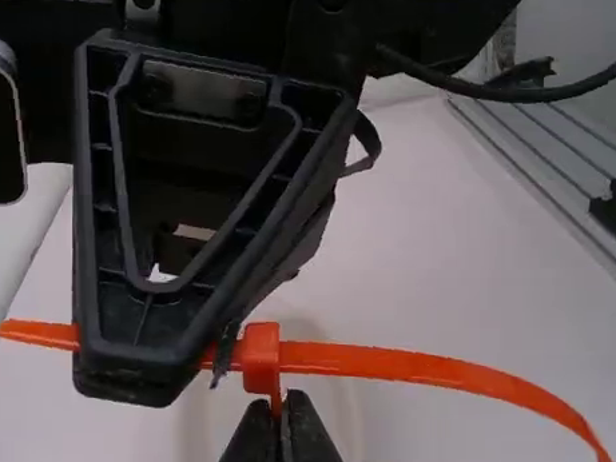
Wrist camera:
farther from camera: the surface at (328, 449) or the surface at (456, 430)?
the surface at (456, 430)
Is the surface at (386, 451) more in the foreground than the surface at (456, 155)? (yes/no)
yes
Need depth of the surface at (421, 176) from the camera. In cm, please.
around 72.7 cm
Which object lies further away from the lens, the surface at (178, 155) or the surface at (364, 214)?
the surface at (364, 214)
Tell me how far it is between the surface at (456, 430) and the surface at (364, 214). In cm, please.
around 32.4 cm
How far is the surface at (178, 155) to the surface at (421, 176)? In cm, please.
around 63.8 cm
